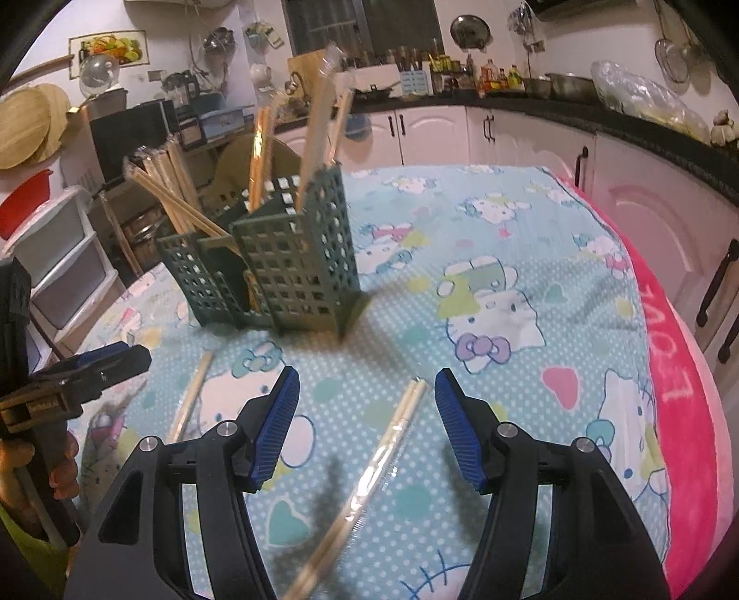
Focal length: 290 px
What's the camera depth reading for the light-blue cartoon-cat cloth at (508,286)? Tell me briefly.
Roughly 23.1 centimeters from the viewpoint.
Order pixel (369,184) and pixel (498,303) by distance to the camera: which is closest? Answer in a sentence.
Pixel (498,303) is closer to the camera.
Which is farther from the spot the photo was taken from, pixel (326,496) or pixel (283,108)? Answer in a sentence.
Pixel (283,108) is more distant.
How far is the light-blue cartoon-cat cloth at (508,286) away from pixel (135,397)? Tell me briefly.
Just about 37.7 centimeters.
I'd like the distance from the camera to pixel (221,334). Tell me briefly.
Looks like 25.5 centimeters.
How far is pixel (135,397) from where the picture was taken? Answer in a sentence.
I'd estimate 20.3 centimeters.
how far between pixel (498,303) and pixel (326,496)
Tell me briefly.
Somewhere around 19.1 centimeters.
